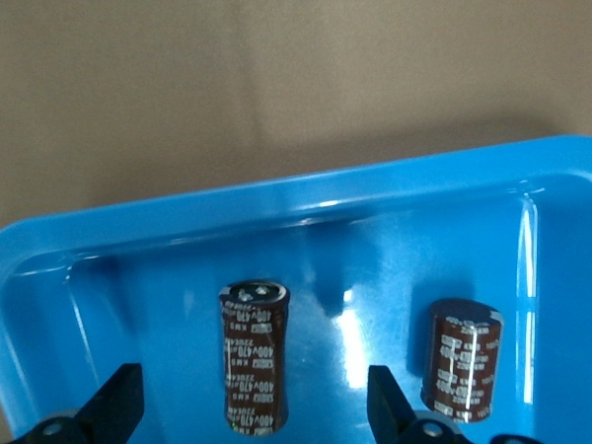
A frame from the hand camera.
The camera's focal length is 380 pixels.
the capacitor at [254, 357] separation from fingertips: 0.02 m
